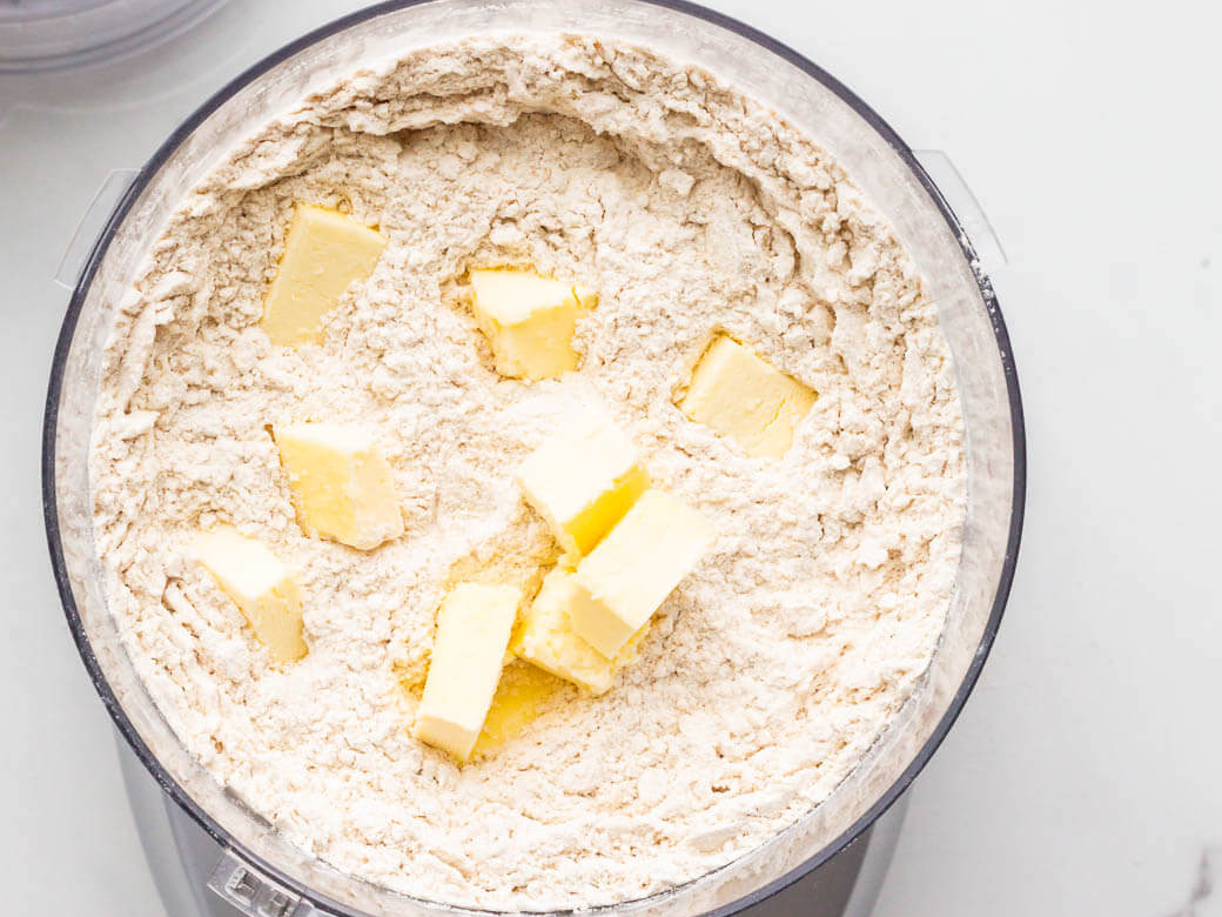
Which is farther out, the point at (393, 892) or the point at (123, 17)? -> point at (123, 17)
Please estimate how far the point at (297, 406) lies from the butter cube seen at (465, 666). (Unit: cm) A rough figure will do. -> 7
What's the distance from my viewpoint to the butter cube seen at (465, 666) (cm)? A rough figure will do. -> 43
How far does the camera sit from the point at (297, 406) (cm)? A rough figure will do. -> 46
How far back from the lens is the point at (545, 111) (cm)? A rough figure will do. -> 46
